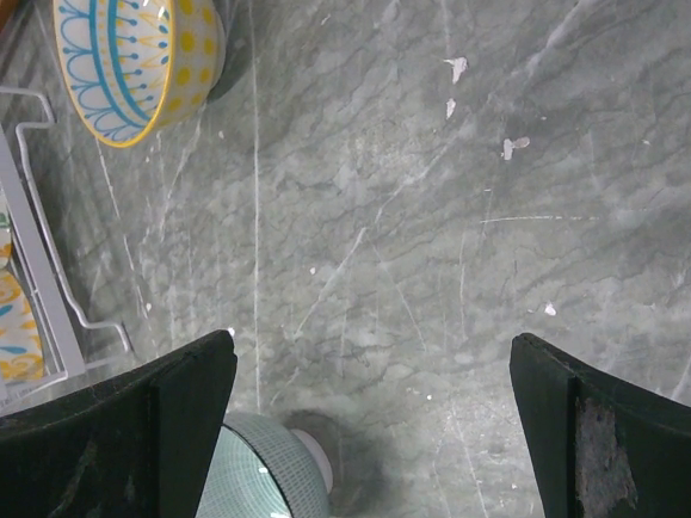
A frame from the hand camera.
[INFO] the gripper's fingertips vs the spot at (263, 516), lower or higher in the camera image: higher
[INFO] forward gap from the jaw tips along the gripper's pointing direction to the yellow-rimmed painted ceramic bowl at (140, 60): 213 mm
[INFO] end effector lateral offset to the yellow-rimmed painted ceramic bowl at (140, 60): left: 155 mm
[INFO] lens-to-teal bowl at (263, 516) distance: 305 mm
